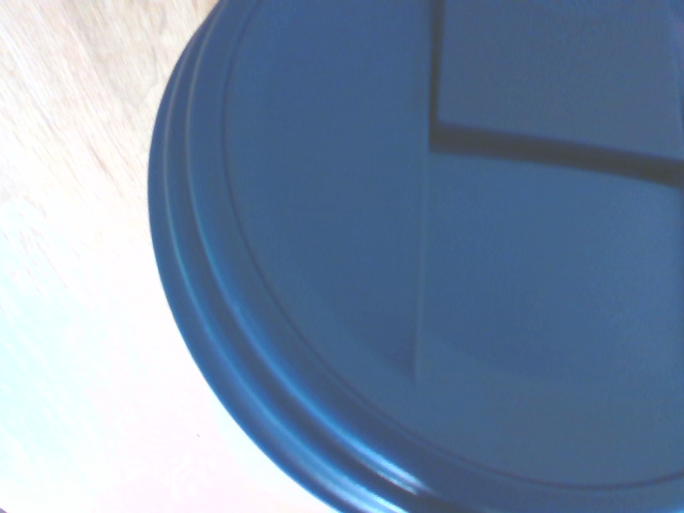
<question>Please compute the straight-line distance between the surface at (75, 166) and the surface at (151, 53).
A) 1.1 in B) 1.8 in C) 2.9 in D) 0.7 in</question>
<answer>C) 2.9 in</answer>
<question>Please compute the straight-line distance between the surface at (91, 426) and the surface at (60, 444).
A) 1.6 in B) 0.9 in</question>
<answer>B) 0.9 in</answer>
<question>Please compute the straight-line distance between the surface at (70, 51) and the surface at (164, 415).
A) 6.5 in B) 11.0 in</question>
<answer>B) 11.0 in</answer>
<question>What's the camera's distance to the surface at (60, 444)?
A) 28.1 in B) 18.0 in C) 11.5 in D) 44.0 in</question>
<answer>B) 18.0 in</answer>
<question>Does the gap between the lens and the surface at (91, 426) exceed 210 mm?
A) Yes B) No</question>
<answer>A) Yes</answer>
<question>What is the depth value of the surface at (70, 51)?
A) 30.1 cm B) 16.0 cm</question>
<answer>A) 30.1 cm</answer>
